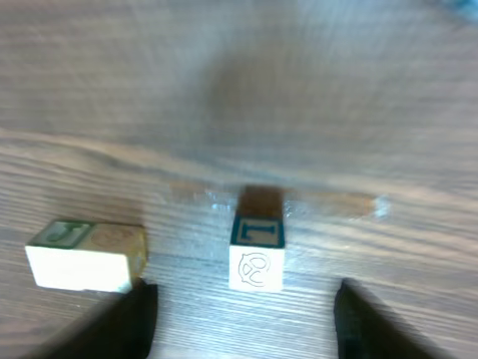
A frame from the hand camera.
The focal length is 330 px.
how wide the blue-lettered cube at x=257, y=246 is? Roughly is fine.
Best guess: 3 cm.
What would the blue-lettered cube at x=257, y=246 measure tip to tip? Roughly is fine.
4 cm end to end.
